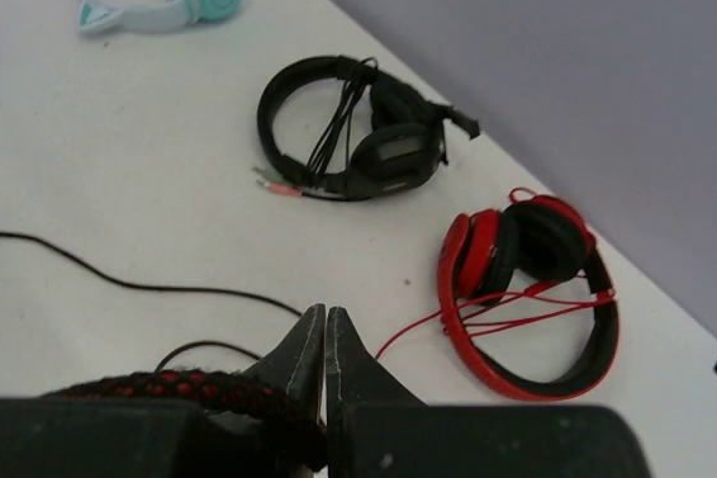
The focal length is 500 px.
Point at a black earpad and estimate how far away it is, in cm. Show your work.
Location: (551, 241)
Opposite edges: (541, 204), (557, 281)
Apparent span = sqrt((557 - 541)^2 + (281 - 204)^2) = 79 px
True span ≈ 7.6 cm
Distance from the camera = focal length * true span / apparent span = 500 * 7.6 / 79 = 48.1 cm
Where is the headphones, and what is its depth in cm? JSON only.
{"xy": [395, 159], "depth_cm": 46.3}
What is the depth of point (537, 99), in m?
0.517
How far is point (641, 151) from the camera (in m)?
0.467
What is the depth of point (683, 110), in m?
0.420
